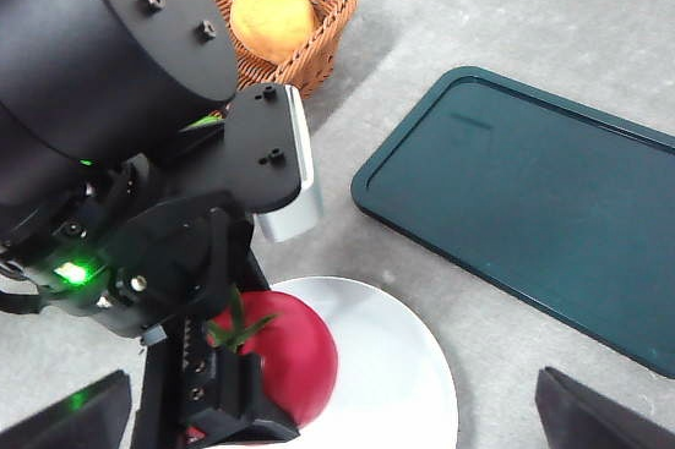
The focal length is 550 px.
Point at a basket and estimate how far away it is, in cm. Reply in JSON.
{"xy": [324, 25], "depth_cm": 44.8}
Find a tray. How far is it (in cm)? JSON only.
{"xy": [544, 207], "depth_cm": 38.9}
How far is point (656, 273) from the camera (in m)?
0.35
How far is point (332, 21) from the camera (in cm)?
45.1
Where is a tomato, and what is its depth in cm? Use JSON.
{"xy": [293, 354], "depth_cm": 23.4}
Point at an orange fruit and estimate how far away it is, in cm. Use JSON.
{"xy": [272, 20], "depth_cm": 46.1}
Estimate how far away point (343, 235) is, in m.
0.42
